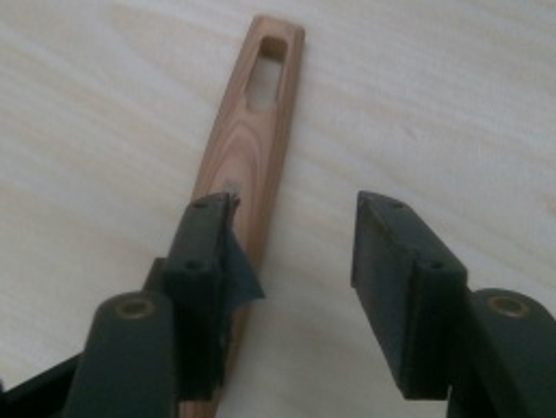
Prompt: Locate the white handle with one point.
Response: White handle not visible.

Prompt: Distance of the wooden handle at [252, 144] from the lens in millimetres? Digits only.
Response: 139

Prompt: Quick one: depth of the point at [293, 237] in millimetres? Digits only.
Response: 148

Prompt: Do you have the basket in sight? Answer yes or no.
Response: No.

